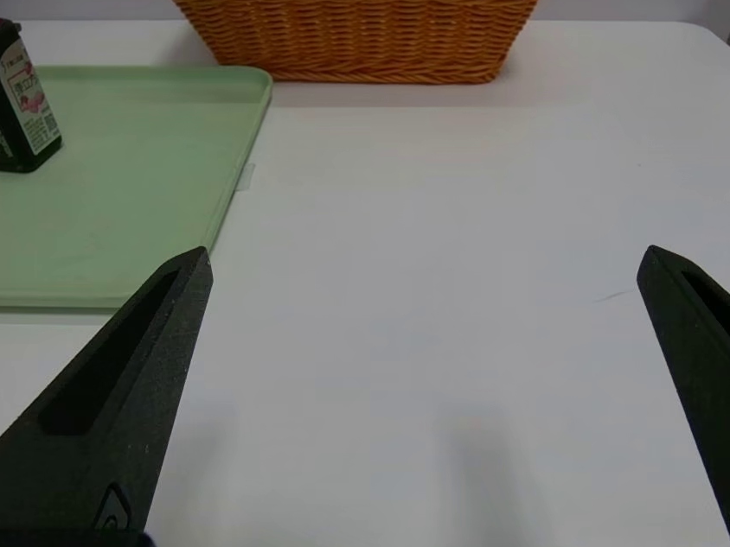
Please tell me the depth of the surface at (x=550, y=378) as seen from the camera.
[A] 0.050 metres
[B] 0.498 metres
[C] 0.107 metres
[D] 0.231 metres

[D]

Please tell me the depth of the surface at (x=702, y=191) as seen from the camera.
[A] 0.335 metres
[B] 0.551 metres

[A]

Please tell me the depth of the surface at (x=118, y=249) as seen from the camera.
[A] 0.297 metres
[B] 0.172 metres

[A]

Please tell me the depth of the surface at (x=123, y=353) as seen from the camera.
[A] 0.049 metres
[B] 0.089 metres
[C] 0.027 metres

[B]

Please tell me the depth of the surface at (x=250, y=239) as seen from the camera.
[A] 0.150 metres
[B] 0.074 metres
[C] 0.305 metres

[C]

